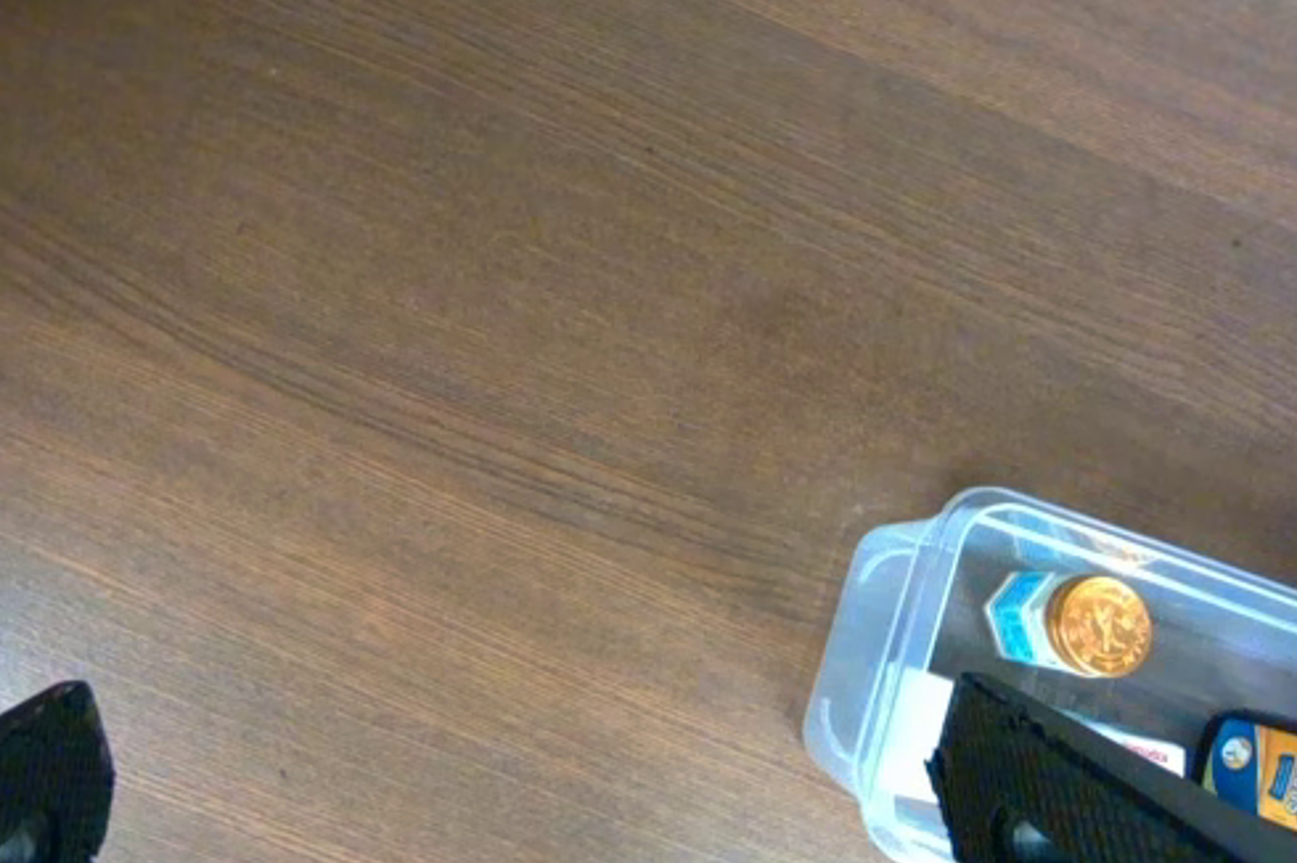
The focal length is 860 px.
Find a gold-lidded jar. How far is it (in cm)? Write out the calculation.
Pixel: (1097, 607)
Endpoints: (1046, 626), (1150, 626)
Size in the image = 1150 − 1046 = 104 px
True size ≈ 4.2 cm
Depth = focal length × true size / size in the image = 860 × 4.2 / 104 = 34.7 cm
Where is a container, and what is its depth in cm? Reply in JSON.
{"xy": [914, 578], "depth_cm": 30.5}
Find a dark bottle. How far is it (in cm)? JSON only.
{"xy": [1285, 766], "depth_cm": 36.2}
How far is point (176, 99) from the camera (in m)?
0.41
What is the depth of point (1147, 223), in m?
0.43
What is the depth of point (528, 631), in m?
0.39
